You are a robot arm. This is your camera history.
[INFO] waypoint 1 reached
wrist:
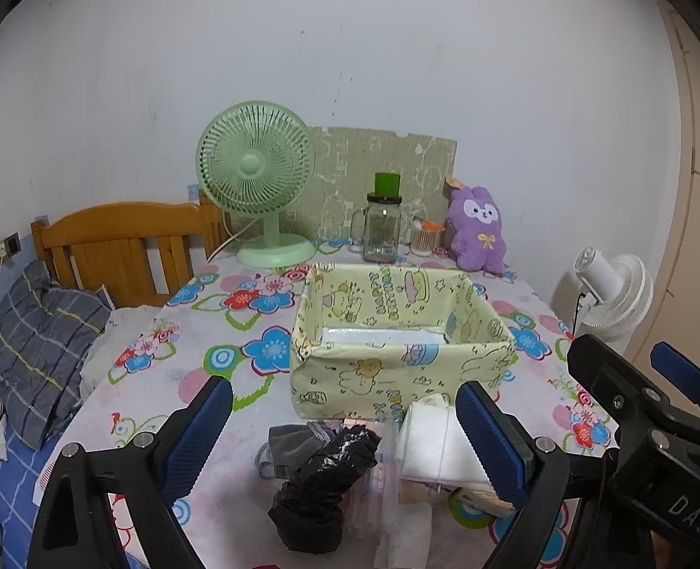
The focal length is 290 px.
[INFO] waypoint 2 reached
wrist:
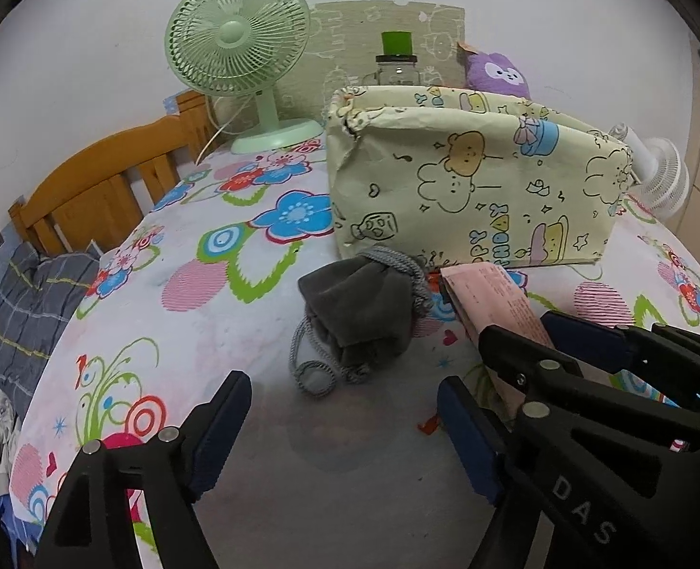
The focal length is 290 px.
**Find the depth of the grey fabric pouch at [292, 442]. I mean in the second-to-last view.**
0.203 m

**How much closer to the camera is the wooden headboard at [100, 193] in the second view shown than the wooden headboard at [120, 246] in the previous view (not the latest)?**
0.136 m

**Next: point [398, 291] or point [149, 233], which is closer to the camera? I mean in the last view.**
point [398, 291]

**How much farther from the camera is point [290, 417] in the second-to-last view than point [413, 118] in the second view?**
0.159 m

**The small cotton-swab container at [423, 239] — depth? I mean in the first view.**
0.656 m

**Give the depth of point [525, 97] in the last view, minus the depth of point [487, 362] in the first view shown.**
0.186 m

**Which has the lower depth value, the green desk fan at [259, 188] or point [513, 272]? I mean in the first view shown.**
the green desk fan at [259, 188]

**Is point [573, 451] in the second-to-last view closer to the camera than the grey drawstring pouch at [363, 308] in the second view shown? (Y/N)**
N

